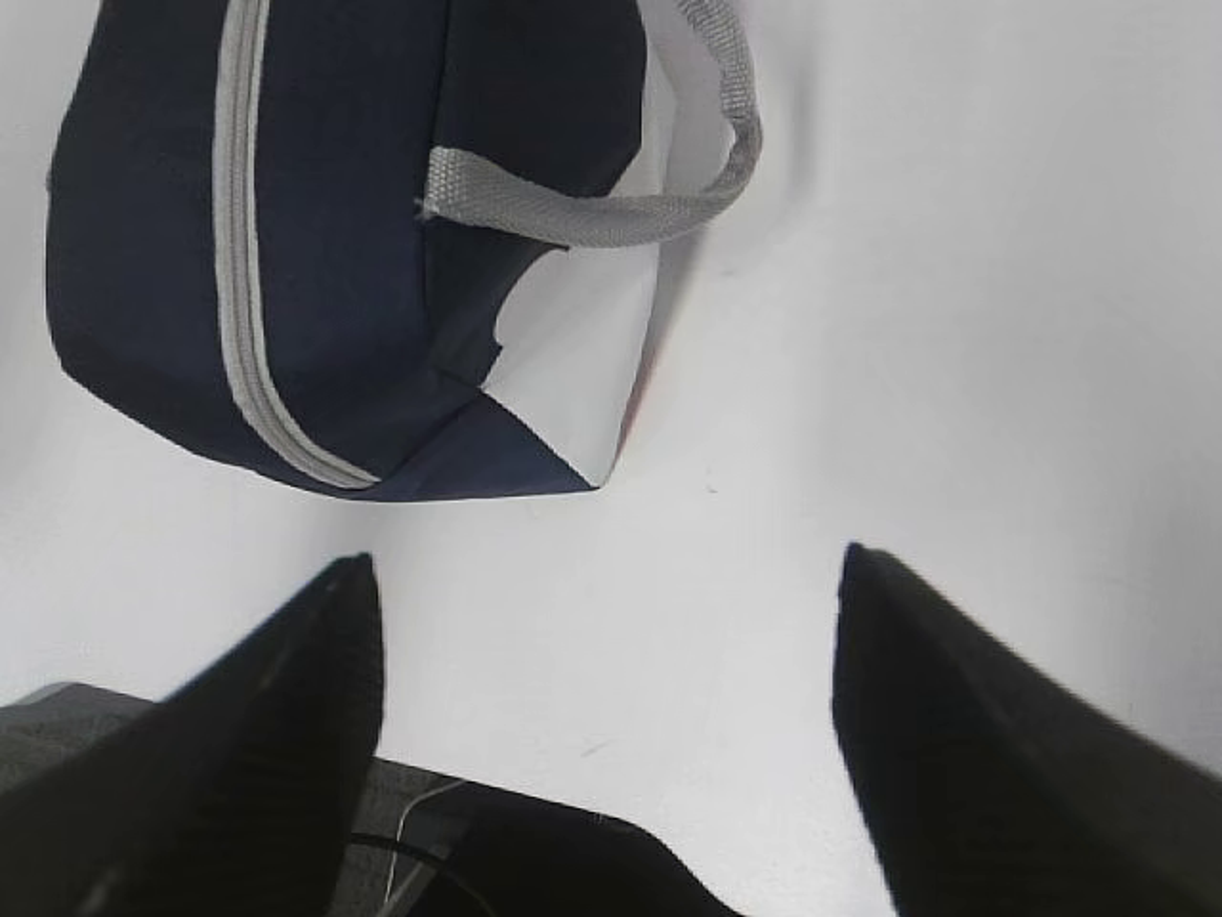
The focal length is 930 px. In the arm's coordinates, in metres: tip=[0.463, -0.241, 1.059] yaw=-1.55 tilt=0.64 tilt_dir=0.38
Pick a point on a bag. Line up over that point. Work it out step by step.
Bag: pixel (316, 195)
Spot straight below the gripper: (766, 594)
Error right in the image ≈ -0.106 m
Error up in the image ≈ 0.110 m
Image right, in the arm's axes = (cos(yaw), sin(yaw)) = (cos(-1.55), sin(-1.55)) = (0.021, -1.000)
Image up, in the arm's axes = (-sin(yaw), cos(yaw)) = (1.000, 0.021)
Move = error right * image right + error up * image up = -0.106 * (0.021, -1.000) + 0.110 * (1.000, 0.021) = (0.108, 0.108) m
New position = tip + move = (0.463, -0.241) + (0.108, 0.108) = (0.571, -0.133) m
Length of the move = sqrt(0.108^2 + 0.108^2) = 0.153 m
Lined up before the move (within 0.02 m)? 0.153 >= 0.02, so no
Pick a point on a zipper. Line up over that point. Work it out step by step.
Zipper: pixel (239, 81)
Spot straight below the gripper: (766, 594)
Error right in the image ≈ -0.125 m
Error up in the image ≈ 0.142 m
Image right, in the arm's axes = (cos(yaw), sin(yaw)) = (cos(-1.55), sin(-1.55)) = (0.021, -1.000)
Image up, in the arm's axes = (-sin(yaw), cos(yaw)) = (1.000, 0.021)
Move = error right * image right + error up * image up = -0.125 * (0.021, -1.000) + 0.142 * (1.000, 0.021) = (0.139, 0.128) m
New position = tip + move = (0.463, -0.241) + (0.139, 0.128) = (0.602, -0.113) m
Length of the move = sqrt(0.139^2 + 0.128^2) = 0.189 m
Lined up before the move (within 0.02 m)? 0.189 >= 0.02, so no
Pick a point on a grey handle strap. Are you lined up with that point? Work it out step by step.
Grey handle strap: pixel (472, 191)
Spot straight below the gripper: (766, 594)
Error right in the image ≈ -0.064 m
Error up in the image ≈ 0.111 m
Image right, in the arm's axes = (cos(yaw), sin(yaw)) = (cos(-1.55), sin(-1.55)) = (0.021, -1.000)
Image up, in the arm's axes = (-sin(yaw), cos(yaw)) = (1.000, 0.021)
Move = error right * image right + error up * image up = -0.064 * (0.021, -1.000) + 0.111 * (1.000, 0.021) = (0.110, 0.066) m
New position = tip + move = (0.463, -0.241) + (0.110, 0.066) = (0.573, -0.175) m
Length of the move = sqrt(0.110^2 + 0.066^2) = 0.128 m
Lined up (within 0.02 m)? 0.128 >= 0.02, so no
